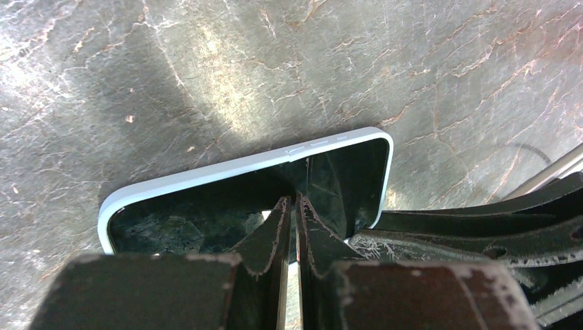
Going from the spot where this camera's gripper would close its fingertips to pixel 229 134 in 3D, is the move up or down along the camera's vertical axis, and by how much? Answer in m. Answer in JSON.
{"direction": "up", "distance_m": 0.033}

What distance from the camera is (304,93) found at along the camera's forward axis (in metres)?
0.143

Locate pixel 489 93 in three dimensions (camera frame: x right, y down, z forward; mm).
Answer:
(147, -55, 224)

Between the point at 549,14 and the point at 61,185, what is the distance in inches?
12.52

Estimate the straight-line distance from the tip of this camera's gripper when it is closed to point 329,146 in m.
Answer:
0.035

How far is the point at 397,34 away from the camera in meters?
0.156

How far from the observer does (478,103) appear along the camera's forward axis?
22.2 centimetres

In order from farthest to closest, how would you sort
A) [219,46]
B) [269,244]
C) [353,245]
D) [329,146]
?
1. [353,245]
2. [329,146]
3. [219,46]
4. [269,244]

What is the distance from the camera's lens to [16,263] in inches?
4.45

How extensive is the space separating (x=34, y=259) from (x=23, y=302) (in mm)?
22

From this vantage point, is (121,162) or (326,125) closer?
(121,162)

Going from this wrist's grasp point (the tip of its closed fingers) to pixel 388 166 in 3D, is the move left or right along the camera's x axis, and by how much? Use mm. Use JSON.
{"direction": "right", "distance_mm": 58}

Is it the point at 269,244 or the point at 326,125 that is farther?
the point at 326,125

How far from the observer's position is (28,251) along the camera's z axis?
0.113 m

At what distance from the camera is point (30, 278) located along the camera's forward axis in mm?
118

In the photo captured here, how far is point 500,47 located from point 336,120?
0.465 feet

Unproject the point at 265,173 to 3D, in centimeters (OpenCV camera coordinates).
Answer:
(-1.5, 0.4, 14.2)

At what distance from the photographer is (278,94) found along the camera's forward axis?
5.39 inches

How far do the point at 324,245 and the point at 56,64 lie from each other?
0.331 ft

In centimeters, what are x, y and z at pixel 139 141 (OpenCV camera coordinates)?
(-6.1, -1.0, 11.6)

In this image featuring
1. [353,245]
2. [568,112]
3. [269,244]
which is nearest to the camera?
[269,244]

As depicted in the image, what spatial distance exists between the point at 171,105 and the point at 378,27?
10.6 centimetres

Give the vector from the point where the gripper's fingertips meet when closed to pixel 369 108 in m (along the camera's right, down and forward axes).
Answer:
(0.043, -0.051, 0.020)

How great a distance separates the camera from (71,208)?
0.114 meters

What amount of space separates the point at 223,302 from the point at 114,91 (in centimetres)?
10.0

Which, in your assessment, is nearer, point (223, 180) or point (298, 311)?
point (223, 180)

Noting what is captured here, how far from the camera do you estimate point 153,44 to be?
0.104 meters
